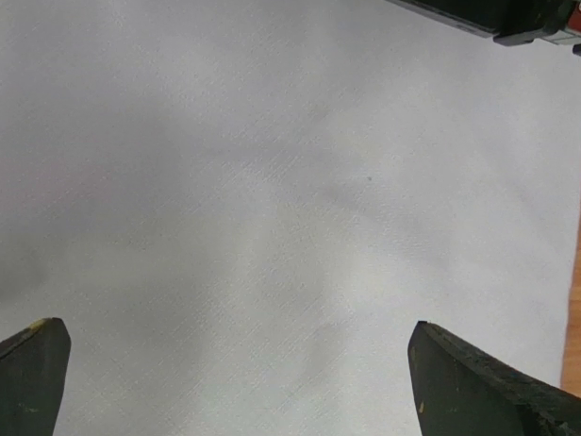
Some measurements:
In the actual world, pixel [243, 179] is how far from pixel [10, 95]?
75 millimeters.

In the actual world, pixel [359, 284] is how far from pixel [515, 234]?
88 millimeters.

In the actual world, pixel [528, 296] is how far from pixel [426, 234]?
69 millimeters.

